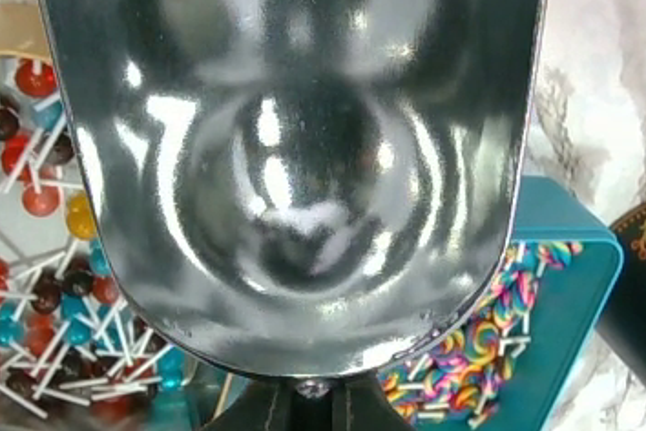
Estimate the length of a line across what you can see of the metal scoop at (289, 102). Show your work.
Real size: about 5.9 cm
Endpoints: (66, 102), (526, 102)
Size in pixels = 526 - 66 = 460 px
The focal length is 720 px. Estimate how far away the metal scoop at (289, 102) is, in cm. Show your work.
Depth = focal length * real size / size in pixels = 720 * 5.9 / 460 = 9.2 cm
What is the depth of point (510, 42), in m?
0.090
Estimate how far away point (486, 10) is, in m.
0.088
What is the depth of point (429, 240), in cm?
10.4
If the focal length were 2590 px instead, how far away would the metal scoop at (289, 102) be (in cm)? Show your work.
Depth = focal length * real size / size in pixels = 2590 * 5.9 / 460 = 33.2 cm
